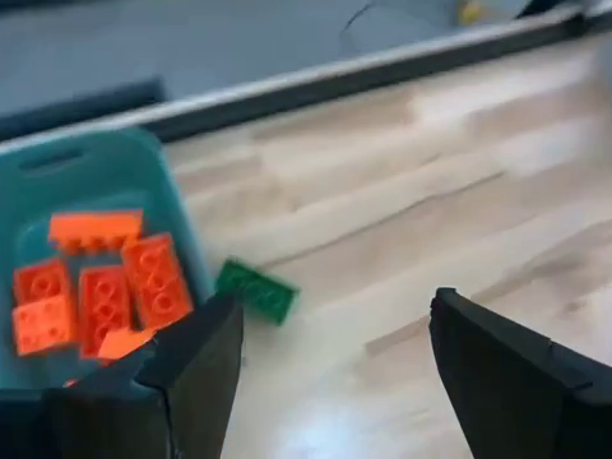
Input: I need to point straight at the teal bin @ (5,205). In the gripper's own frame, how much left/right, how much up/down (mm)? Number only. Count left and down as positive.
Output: [+228, +28]
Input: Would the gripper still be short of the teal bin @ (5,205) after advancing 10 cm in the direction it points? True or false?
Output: true
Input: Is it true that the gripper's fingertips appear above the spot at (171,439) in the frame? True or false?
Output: true
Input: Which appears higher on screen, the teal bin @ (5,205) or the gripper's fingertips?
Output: the teal bin @ (5,205)
